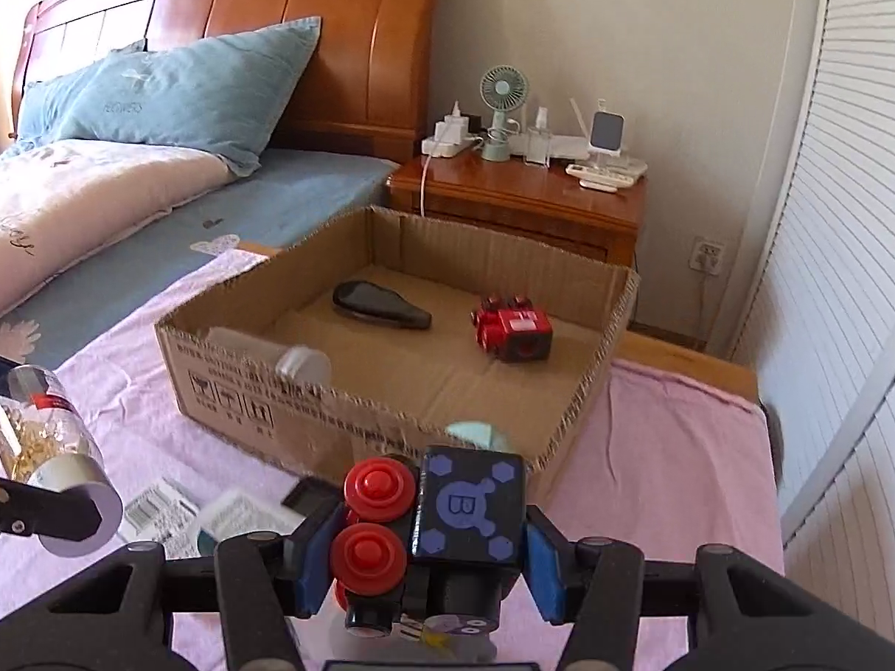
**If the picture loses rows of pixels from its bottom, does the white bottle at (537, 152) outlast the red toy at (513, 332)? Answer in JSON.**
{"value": "yes"}

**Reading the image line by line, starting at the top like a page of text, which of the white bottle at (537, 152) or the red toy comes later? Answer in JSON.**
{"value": "the red toy"}

